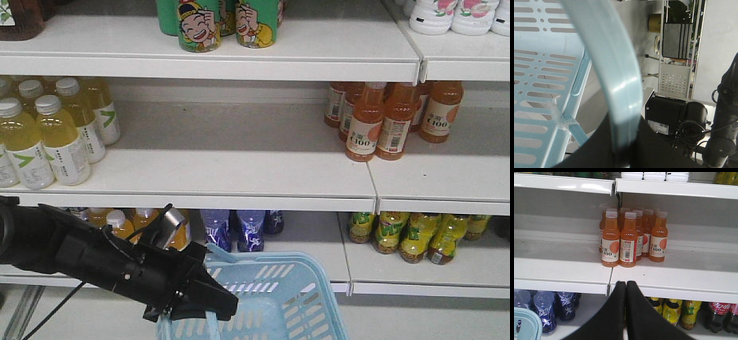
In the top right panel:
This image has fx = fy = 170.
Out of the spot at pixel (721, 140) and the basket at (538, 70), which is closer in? The basket at (538, 70).
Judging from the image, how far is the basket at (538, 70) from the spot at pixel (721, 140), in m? 0.424 meters.
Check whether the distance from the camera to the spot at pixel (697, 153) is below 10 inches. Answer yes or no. No.
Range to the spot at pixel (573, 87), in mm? 269 millimeters.
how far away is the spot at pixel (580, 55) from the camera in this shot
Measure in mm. 312 millimeters.
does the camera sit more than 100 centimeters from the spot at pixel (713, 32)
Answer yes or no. Yes.
